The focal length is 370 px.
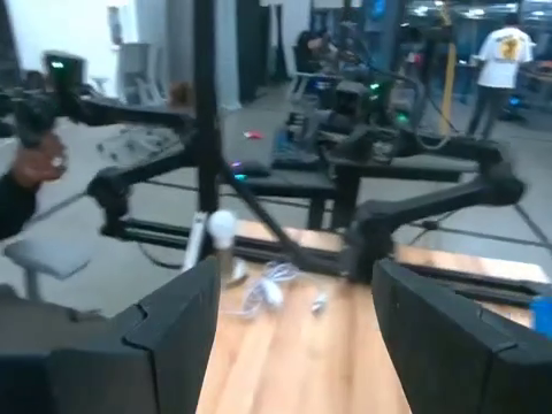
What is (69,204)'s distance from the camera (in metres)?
2.719

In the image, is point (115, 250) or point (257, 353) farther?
point (115, 250)

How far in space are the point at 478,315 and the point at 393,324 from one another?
24mm

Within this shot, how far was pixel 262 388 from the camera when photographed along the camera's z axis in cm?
54.3

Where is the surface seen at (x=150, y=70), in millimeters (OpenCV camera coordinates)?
(-1147, -1238, 3362)

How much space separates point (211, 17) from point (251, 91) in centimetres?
403.6

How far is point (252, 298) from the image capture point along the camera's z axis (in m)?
0.711

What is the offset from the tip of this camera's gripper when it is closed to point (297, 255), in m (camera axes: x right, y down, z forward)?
(0.037, 0.086, 0.697)

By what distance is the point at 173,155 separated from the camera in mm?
843

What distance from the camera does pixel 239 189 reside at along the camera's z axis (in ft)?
2.536

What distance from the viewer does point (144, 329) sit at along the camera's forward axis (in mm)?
64

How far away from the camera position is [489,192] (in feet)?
2.313

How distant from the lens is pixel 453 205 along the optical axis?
72.3 cm

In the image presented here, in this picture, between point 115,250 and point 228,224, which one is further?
point 115,250

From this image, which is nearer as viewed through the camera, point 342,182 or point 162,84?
point 342,182

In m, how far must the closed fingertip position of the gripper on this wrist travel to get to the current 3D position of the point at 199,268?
0.031

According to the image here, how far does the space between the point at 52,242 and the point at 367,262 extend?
0.808 m

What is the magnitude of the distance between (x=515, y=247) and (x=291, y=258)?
2242 mm

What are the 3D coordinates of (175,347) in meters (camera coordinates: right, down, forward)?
(-0.019, 0.026, 0.068)

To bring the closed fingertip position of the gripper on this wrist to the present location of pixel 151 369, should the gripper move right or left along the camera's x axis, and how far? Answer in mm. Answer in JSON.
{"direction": "left", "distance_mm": 28}

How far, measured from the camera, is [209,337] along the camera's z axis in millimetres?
94

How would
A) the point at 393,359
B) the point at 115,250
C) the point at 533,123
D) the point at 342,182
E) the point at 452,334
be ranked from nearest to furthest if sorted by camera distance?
the point at 452,334, the point at 393,359, the point at 342,182, the point at 115,250, the point at 533,123

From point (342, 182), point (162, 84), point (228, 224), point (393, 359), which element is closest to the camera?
point (393, 359)

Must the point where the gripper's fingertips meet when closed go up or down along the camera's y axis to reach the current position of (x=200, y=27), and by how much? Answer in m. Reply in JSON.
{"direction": "up", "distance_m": 0.327}

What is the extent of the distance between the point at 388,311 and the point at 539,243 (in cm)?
301.0

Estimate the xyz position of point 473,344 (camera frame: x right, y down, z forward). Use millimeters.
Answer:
(33, 23, 63)

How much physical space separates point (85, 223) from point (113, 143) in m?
1.745
